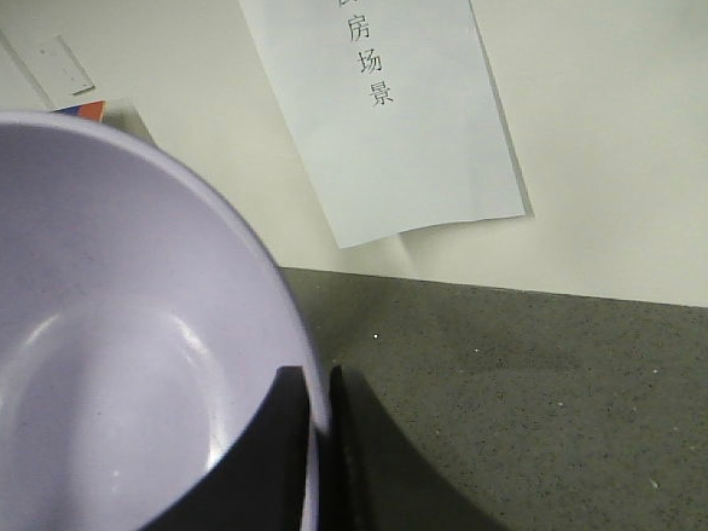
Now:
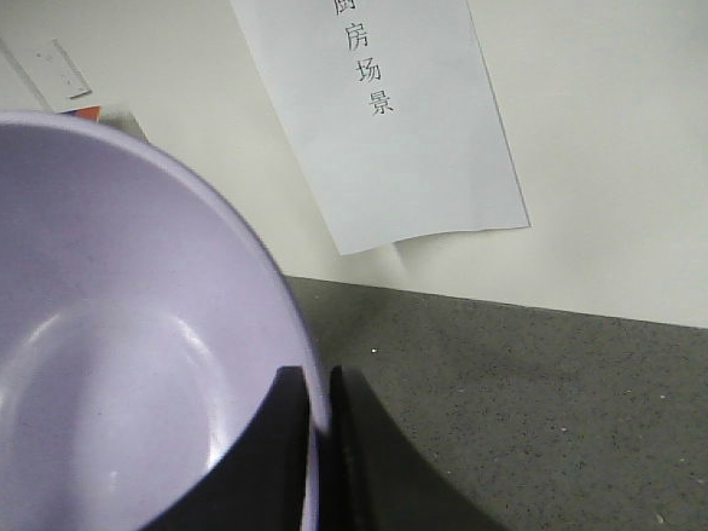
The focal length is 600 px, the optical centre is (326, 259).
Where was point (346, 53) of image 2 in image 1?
[347, 45]
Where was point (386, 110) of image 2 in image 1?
[386, 101]
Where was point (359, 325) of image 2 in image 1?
[360, 313]
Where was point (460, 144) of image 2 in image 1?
[459, 132]
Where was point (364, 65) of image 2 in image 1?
[365, 57]
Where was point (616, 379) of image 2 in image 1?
[611, 356]
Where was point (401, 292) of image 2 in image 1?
[401, 280]
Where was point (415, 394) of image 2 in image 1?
[416, 376]
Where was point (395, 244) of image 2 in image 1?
[396, 236]
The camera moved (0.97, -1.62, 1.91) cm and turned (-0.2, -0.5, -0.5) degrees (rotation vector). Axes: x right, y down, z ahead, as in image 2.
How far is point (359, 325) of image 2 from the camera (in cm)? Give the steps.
In image 1: (360, 313)
Lens distortion: small
Without the rotation = (360, 313) rotated by (0.2, 0.5, 0.5) degrees = (365, 311)
Parallax in y = 311 - 325 = -14 px
Pixels from centre = 311 - 259 = 52 px
Depth = (focal length * move down - pixels from centre * move ahead) / parallax = (600 * (-1.62) - 52 * 1.91) / (-14) = (-972 - 99.32) / (-14) = -1071.32 / (-14) = 76.5 cm
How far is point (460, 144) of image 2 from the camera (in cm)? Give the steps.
In image 1: (459, 132)
Lens distortion: small
Without the rotation = (459, 132) rotated by (0.2, 0.5, 0.5) degrees = (466, 131)
Parallax in y = 131 - 144 = -13 px
Pixels from centre = 131 - 259 = -128 px
Depth = (focal length * move down - pixels from centre * move ahead) / parallax = (600 * (-1.62) - (-128) * 1.91) / (-13) = (-972 - (-244.48)) / (-13) = -727.52 / (-13) = 56.0 cm
